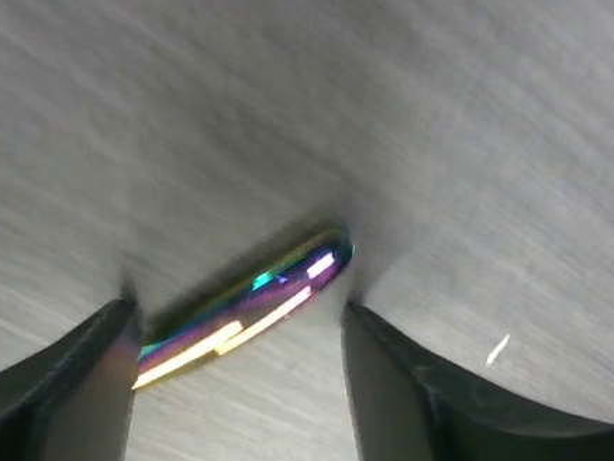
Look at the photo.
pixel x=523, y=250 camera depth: 14.3 cm
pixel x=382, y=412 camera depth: 10.6 cm
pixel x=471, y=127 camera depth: 12.2 cm
